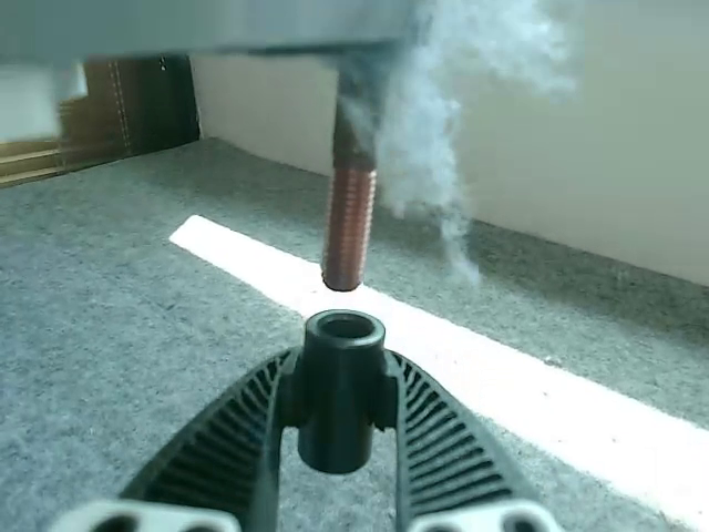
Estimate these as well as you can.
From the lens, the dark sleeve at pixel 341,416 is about five inches away.
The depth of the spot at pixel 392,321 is fifteen inches.
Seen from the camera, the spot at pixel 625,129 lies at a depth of sixteen inches.
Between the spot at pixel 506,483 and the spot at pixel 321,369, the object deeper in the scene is the spot at pixel 321,369.
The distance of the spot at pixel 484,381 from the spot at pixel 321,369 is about nine inches.
